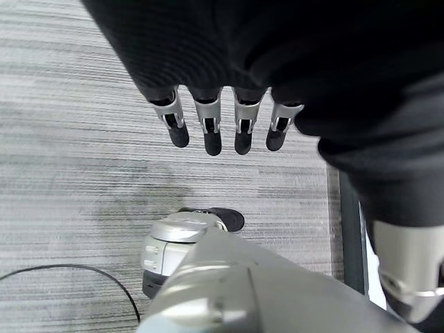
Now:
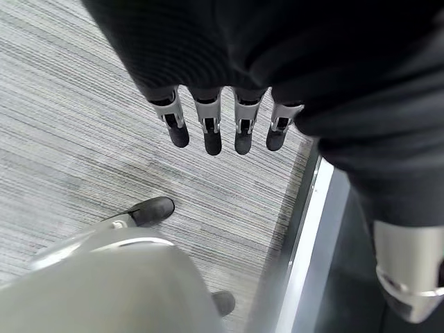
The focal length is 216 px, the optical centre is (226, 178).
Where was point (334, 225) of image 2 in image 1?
hidden
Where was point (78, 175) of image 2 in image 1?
[141, 157]
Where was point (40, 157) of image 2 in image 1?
[104, 152]
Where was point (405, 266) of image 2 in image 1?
on the gripper
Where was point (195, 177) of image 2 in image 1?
hidden
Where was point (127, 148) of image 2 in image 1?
hidden
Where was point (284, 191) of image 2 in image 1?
hidden
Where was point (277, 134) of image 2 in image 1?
on the gripper
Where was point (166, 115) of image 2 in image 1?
on the gripper
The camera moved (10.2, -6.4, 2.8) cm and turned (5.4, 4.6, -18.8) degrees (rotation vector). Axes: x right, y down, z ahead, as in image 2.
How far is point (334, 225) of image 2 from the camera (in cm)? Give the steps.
In image 1: hidden, so can't triangulate
Estimated depth ≈ 48.6 cm
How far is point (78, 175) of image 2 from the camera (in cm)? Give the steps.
In image 1: (141, 157)
Lens distortion: small
Corrected for the turn = (141, 157) rotated by (-5.4, -4.6, 18.8) degrees = (130, 147)
Parallax in x = 130 - 78 = 52 px
Pixels from centre = 130 - 226 = -96 px
Depth = (focal length · move right - pixels from centre · move ahead) / parallax = (216 · 10.2 - (-96) · 2.8) / 52 = (2203.2 - (-268.8)) / 52 = 2472 / 52 = 47.5 cm
